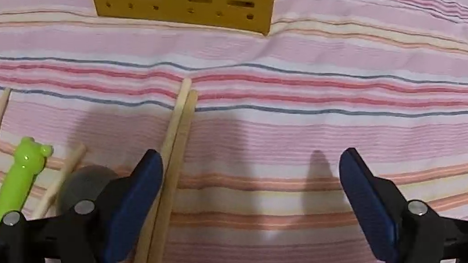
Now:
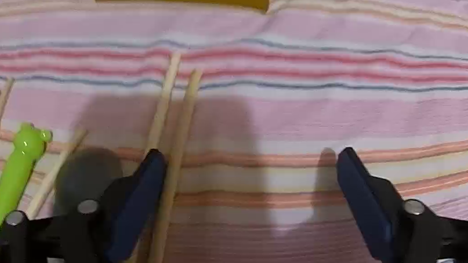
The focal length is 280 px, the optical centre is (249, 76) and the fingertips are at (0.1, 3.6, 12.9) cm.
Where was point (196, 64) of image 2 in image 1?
[196, 87]
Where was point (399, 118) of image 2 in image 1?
[395, 143]
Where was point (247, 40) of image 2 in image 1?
[247, 65]
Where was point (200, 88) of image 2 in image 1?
[199, 109]
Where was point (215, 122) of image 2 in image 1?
[214, 145]
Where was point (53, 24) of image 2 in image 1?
[55, 37]
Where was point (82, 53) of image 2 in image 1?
[83, 70]
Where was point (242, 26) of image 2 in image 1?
[243, 49]
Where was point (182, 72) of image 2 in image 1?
[182, 93]
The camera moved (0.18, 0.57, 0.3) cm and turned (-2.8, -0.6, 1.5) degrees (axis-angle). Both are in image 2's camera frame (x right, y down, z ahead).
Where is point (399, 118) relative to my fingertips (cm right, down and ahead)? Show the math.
Match in image 1: (395, 143)
Lens distortion: too large to triangulate
Depth by eye ≈ 14.0 cm
Right of the camera ≈ 8.5 cm
Down from the camera ≈ 2.4 cm
From the fingertips = (right, down, depth) − fingertips = (8.5, 2.4, 14.0) − (0.1, 3.6, 12.9) = (8.4, -1.2, 1.1) cm
Between the fingers? no
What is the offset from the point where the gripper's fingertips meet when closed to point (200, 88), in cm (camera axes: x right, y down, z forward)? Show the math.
Match in image 1: (199, 109)
Lens distortion: small
With the camera's turn undone = (199, 109) rotated by (2.8, 0.6, -1.5) degrees = (203, 96)
Shift in y = 96 − 88 = 8 px, too small to triangulate
Depth by eye ≈ 14.8 cm
Right of the camera = (x − centre x) × depth ÷ focal length = (200 − 249) × 14.8 ÷ 280 = -2.6 cm
Down from the camera = (y − centre y) × depth ÷ focal length = (88 − 76) × 14.8 ÷ 280 = 0.6 cm
From the fingertips = (right, down, depth) − fingertips = (-2.6, 0.6, 14.8) − (0.1, 3.6, 12.9) = (-2.7, -3.0, 1.9) cm
Between the fingers? no
